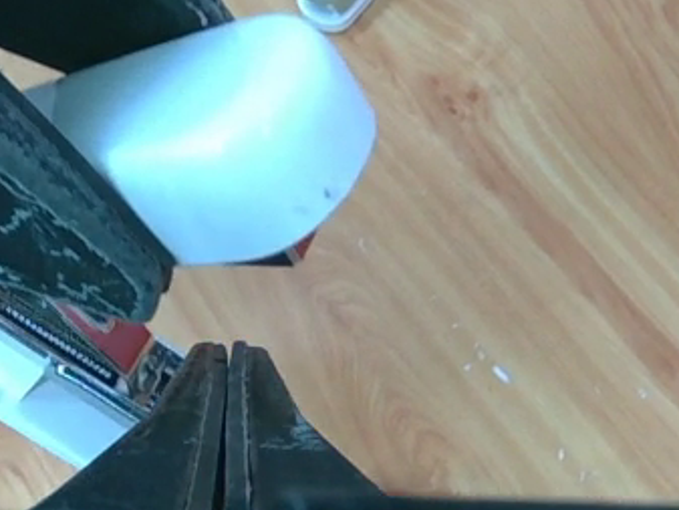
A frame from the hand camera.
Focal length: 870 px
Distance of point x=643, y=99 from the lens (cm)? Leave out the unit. 39.5
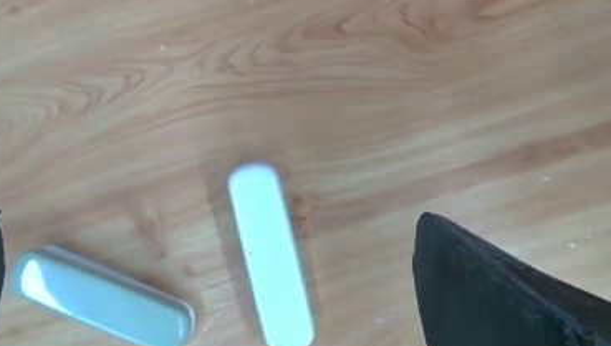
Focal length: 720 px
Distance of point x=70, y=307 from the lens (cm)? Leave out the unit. 38.1
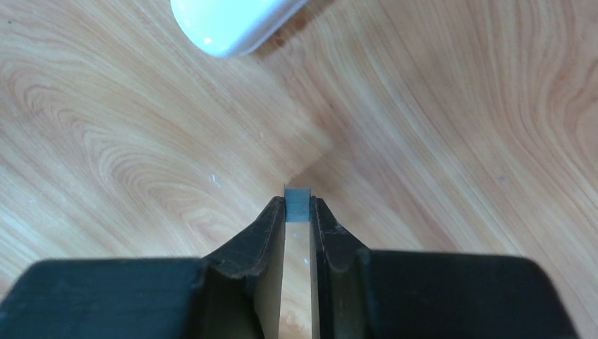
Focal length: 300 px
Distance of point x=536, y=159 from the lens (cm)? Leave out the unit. 14.7
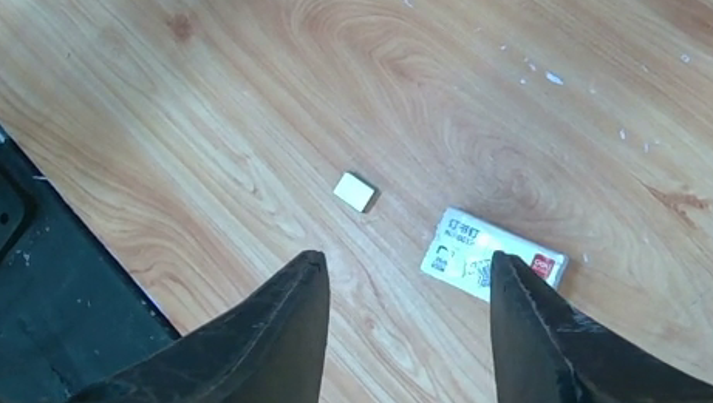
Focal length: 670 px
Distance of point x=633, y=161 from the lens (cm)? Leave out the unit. 26.8
